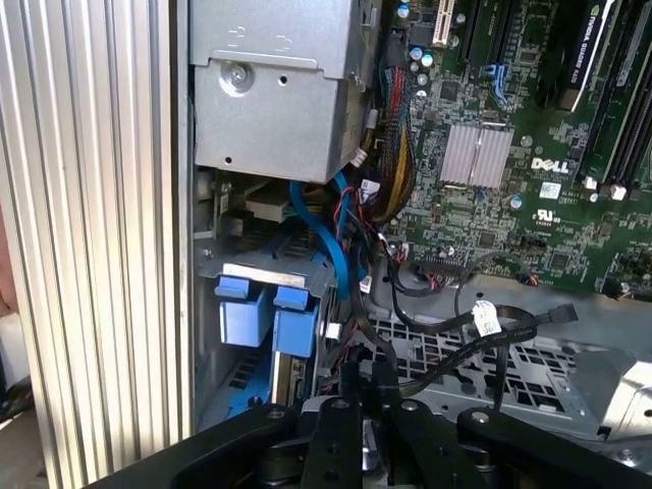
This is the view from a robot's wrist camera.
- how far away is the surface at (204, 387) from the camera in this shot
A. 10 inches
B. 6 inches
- A.
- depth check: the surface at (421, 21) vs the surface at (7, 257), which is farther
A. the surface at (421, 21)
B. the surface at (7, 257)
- B.
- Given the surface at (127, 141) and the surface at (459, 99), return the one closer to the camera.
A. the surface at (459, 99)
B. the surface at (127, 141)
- A.
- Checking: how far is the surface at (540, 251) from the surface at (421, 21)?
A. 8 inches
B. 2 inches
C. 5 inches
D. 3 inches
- A.
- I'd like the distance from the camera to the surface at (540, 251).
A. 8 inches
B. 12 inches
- B.
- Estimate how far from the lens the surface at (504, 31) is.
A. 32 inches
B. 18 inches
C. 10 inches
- C.
